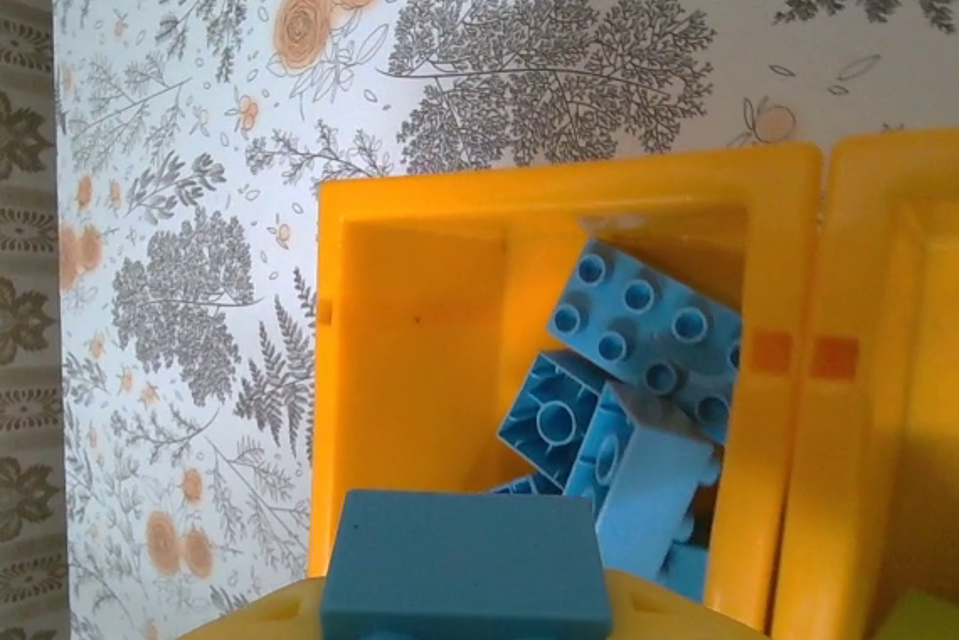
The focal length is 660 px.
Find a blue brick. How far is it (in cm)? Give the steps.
Position in the image: (547, 421)
Edge pixels: (529, 461), (582, 359)
Span in the image = √((582 − 529)² + (461 − 359)²) = 115 px
Physical span ≈ 3.5 cm
Depth = focal length × physical span / span in the image = 660 × 3.5 / 115 = 20.1 cm
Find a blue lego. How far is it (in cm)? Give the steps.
Position in the image: (465, 629)
Edge pixels: (323, 629), (609, 629)
Span in the image = 609 − 323 = 286 px
Physical span ≈ 3.2 cm
Depth = focal length × physical span / span in the image = 660 × 3.2 / 286 = 7.4 cm
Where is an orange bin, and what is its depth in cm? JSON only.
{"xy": [446, 270], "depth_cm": 20.1}
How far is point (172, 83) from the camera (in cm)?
36.6
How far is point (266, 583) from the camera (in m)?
0.337
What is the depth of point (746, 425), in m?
0.113
